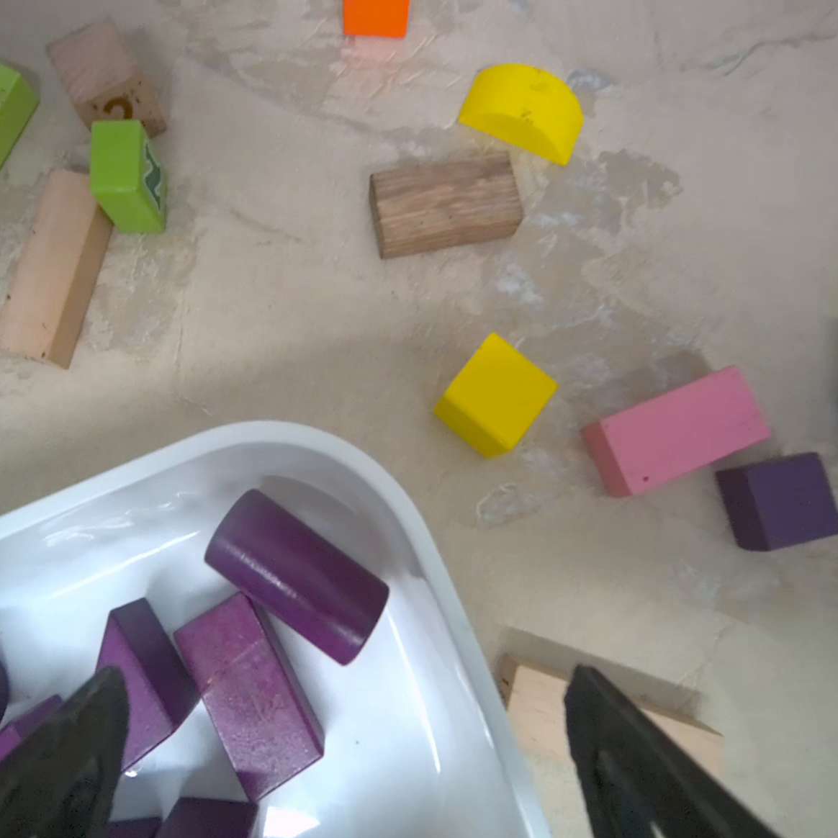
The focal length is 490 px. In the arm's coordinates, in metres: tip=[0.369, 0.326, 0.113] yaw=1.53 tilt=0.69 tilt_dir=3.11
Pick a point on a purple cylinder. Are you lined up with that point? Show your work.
Purple cylinder: at (296, 576)
Where the gripper would land if lowered straight down: (351, 640)
Offset right in the picture ≈ -0.019 m
Offset up in the picture ≈ 0.019 m
Picture right, in the arm's axes = (cos(yaw), sin(yaw)) = (cos(1.53), sin(1.53)) = (0.041, 0.999)
Picture up, in the arm's axes = (-sin(yaw), cos(yaw)) = (-0.999, 0.041)
Move = offset right × picture right + offset up × picture up = -0.019 × (0.041, 0.999) + 0.019 × (-0.999, 0.041) = (-0.020, -0.018) m
Target = tip + move = (0.369, 0.326) + (-0.020, -0.018) = (0.349, 0.308) m
Length of the move = √((-0.020)² + (-0.018)²) = 0.027 m
Lined up (within 0.02 m)? 0.027 ≥ 0.02, so no
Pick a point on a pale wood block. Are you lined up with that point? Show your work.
Pale wood block: at (535, 707)
Where the gripper would land if lowered straight down: (351, 640)
Offset right in the picture ≈ 0.066 m
Offset up in the picture ≈ -0.022 m
Picture right, in the arm's axes = (cos(yaw), sin(yaw)) = (cos(1.53), sin(1.53)) = (0.041, 0.999)
Picture up, in the arm's axes = (-sin(yaw), cos(yaw)) = (-0.999, 0.041)
Move = offset right × picture right + offset up × picture up = 0.066 × (0.041, 0.999) + (-0.022) × (-0.999, 0.041) = (0.025, 0.065) m
Target = tip + move = (0.369, 0.326) + (0.025, 0.065) = (0.394, 0.391) m
Length of the move = √(0.025² + 0.065²) = 0.070 m
Lined up (within 0.02 m)? 0.070 ≥ 0.02, so no
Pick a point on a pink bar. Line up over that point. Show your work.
Pink bar: at (675, 429)
Where the gripper would land if lowered straight down: (351, 640)
Offset right in the picture ≈ 0.126 m
Offset up in the picture ≈ 0.071 m
Picture right, in the arm's axes = (cos(yaw), sin(yaw)) = (cos(1.53), sin(1.53)) = (0.041, 0.999)
Picture up, in the arm's axes = (-sin(yaw), cos(yaw)) = (-0.999, 0.041)
Move = offset right × picture right + offset up × picture up = 0.126 × (0.041, 0.999) + 0.071 × (-0.999, 0.041) = (-0.066, 0.129) m
Target = tip + move = (0.369, 0.326) + (-0.066, 0.129) = (0.303, 0.455) m
Length of the move = √((-0.066)² + 0.129²) = 0.145 m
Lined up before moving (within 0.02 m)? 0.145 ≥ 0.02, so no
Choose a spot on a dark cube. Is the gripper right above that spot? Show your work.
Dark cube: at (778, 502)
Where the gripper would land if lowered straight down: (351, 640)
Offset right in the picture ≈ 0.162 m
Offset up in the picture ≈ 0.046 m
Picture right, in the arm's axes = (cos(yaw), sin(yaw)) = (cos(1.53), sin(1.53)) = (0.041, 0.999)
Picture up, in the arm's axes = (-sin(yaw), cos(yaw)) = (-0.999, 0.041)
Move = offset right × picture right + offset up × picture up = 0.162 × (0.041, 0.999) + 0.046 × (-0.999, 0.041) = (-0.039, 0.164) m
Target = tip + move = (0.369, 0.326) + (-0.039, 0.164) = (0.330, 0.490) m
Length of the move = √((-0.039)² + 0.164²) = 0.169 m
Lined up (within 0.02 m)? 0.169 ≥ 0.02, so no
